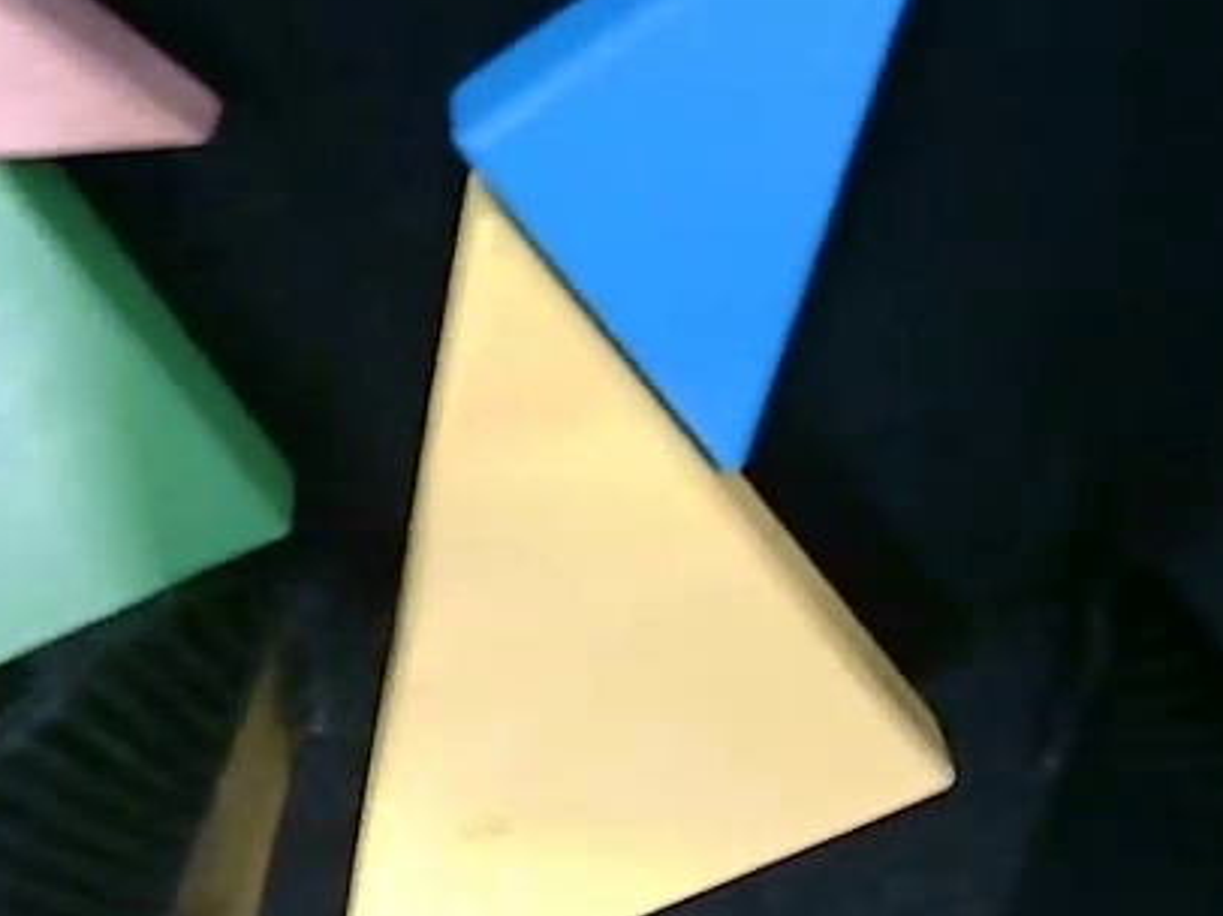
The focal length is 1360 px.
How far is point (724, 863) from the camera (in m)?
0.120
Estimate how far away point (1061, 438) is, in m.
0.105
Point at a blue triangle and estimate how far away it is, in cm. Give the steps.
Position in the image: (712, 119)
Endpoints: (558, 12), (862, 120)
Size in pixels = √((862 − 558)² + (120 − 12)²) = 323 px
True size ≈ 1.9 cm
Depth = focal length × true size ÷ size in pixels = 1360 × 1.9 ÷ 323 = 8.0 cm
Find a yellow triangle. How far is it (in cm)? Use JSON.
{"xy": [594, 691], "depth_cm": 10.9}
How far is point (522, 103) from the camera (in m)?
0.080
